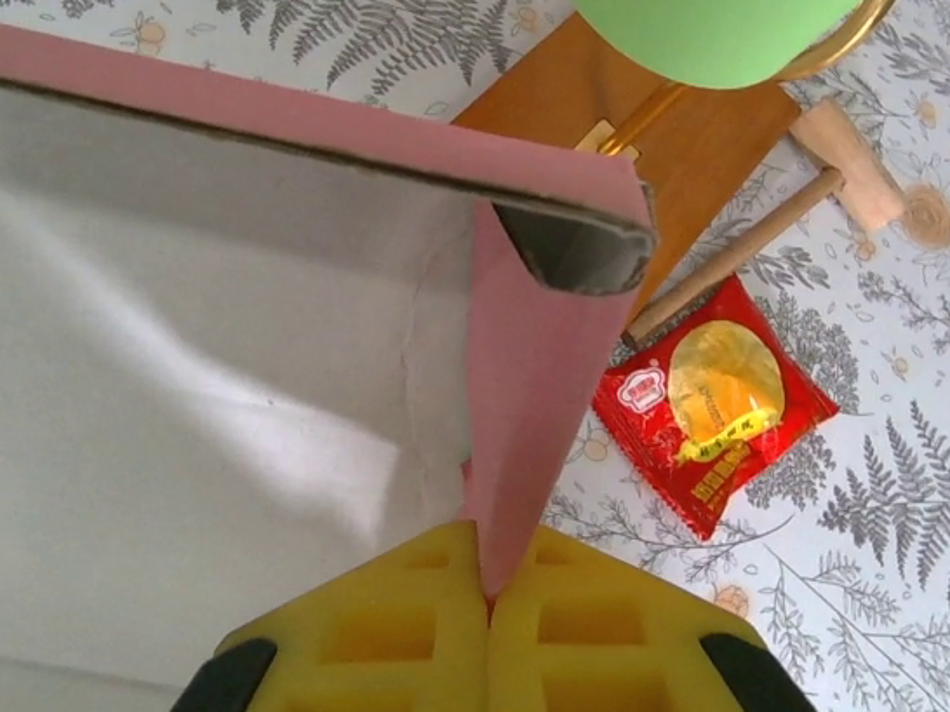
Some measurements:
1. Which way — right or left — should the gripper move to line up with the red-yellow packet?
Right.
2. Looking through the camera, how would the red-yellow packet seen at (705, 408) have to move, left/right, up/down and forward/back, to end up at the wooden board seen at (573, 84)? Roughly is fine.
Left: 57 mm, then up: 152 mm, then forward: 20 mm.
